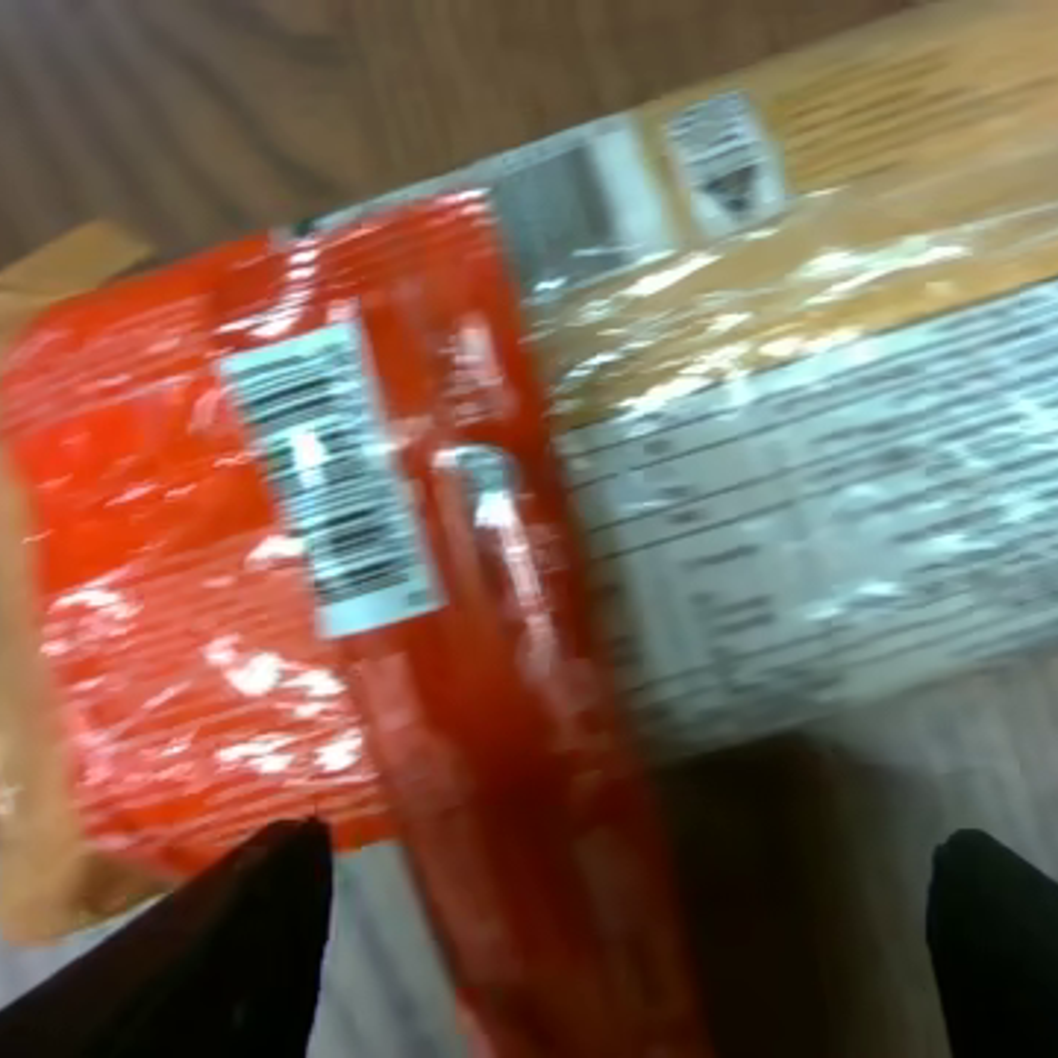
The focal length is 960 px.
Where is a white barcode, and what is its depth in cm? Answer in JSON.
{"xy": [301, 380], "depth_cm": 10.9}
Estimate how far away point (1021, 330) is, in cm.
10.7
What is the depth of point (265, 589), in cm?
11.3
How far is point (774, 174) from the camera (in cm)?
11.4
